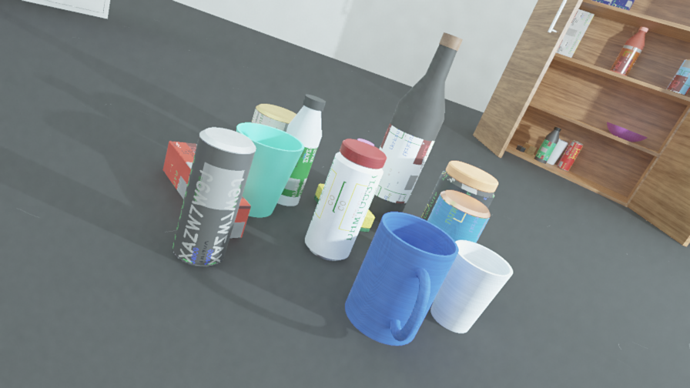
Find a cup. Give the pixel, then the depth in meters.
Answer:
(469, 286), 0.465 meters

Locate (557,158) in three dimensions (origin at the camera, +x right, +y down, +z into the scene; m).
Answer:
(0.991, -0.163, 2.011)

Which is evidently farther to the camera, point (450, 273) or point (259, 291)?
point (450, 273)

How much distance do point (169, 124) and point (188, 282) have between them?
1.459 feet

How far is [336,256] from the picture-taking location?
0.531 m

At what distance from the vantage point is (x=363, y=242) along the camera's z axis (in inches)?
24.31

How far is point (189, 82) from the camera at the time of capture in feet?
3.532

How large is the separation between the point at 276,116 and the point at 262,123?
0.074ft

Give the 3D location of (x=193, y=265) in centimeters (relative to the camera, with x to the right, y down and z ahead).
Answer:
(-15.1, 7.1, 43.2)

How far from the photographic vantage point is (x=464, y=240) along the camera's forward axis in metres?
0.512

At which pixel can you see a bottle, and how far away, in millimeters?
(310, 139), 600 millimeters

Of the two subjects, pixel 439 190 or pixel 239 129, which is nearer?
pixel 239 129

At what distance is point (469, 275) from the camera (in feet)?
1.512

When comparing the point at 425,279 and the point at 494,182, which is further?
the point at 494,182

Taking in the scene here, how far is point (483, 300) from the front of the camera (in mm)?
471

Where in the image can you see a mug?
(399, 278)

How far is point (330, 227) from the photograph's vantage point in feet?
1.689

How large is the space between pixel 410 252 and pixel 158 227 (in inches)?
10.89

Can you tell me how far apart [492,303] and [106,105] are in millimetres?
700

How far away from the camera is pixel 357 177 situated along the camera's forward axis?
0.490 m
